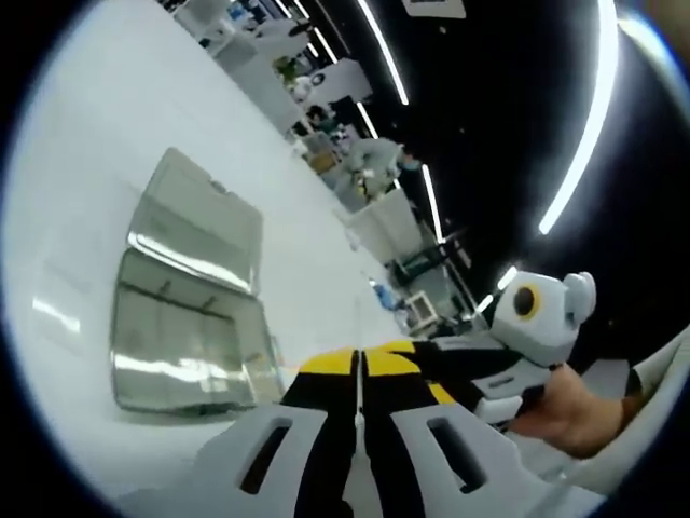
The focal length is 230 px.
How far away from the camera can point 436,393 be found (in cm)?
10.6

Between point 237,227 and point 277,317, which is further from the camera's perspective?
point 277,317

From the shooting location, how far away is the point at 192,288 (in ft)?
0.569

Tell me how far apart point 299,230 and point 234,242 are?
36.7 cm

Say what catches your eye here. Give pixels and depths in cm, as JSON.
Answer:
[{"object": "box", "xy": [184, 335], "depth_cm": 16.4}]

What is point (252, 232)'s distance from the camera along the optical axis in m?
0.275

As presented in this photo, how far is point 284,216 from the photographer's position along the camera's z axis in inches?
21.83

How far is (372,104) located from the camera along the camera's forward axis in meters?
4.373

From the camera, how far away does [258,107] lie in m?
0.889

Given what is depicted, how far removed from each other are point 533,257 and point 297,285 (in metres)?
3.934

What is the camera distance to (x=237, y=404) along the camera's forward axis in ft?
0.441

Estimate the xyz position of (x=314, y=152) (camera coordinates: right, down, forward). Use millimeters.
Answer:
(-541, -1319, 2854)

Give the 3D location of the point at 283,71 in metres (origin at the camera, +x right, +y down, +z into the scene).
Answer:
(-0.982, -2.454, 2.317)

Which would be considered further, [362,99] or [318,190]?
[362,99]

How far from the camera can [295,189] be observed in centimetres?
78.6

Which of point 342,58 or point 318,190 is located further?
point 342,58

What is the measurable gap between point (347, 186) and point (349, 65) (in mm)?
4079

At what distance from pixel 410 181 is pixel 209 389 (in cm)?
488.5
